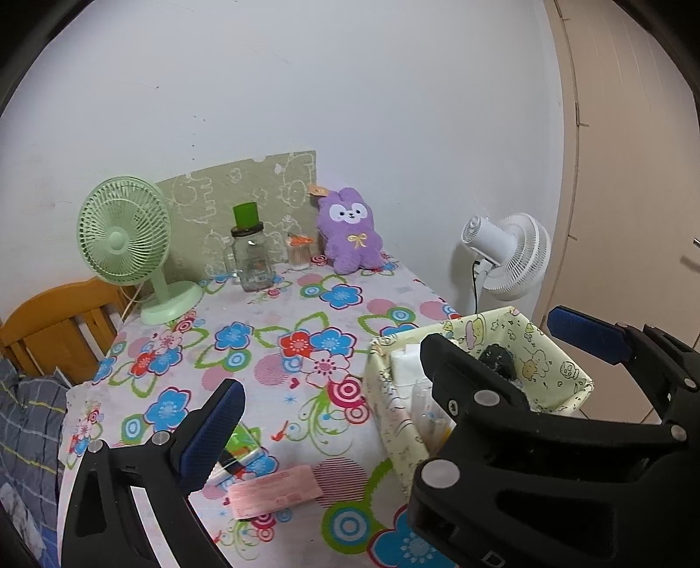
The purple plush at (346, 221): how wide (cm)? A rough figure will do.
Best guess: 12 centimeters.
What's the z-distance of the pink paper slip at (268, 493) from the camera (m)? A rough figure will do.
0.21 meters from the camera.
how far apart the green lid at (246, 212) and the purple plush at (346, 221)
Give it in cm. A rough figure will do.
About 22 centimeters apart.
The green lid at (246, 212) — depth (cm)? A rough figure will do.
49 centimeters.
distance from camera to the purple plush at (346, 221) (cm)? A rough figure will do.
Estimated at 60 centimeters.
